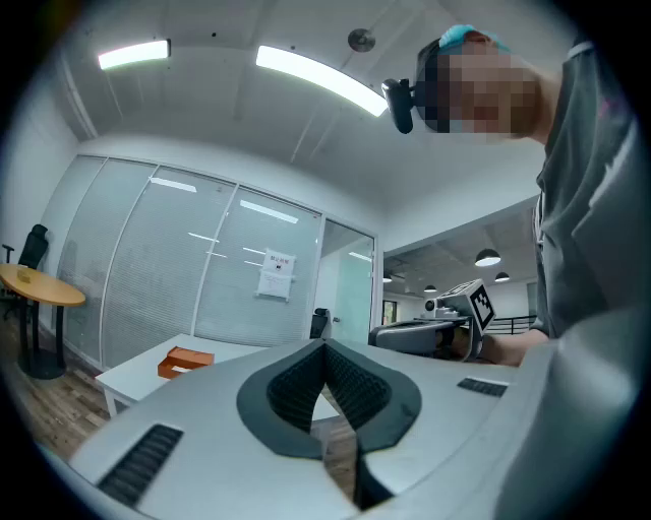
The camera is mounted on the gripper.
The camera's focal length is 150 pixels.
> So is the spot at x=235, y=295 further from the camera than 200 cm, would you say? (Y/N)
N.
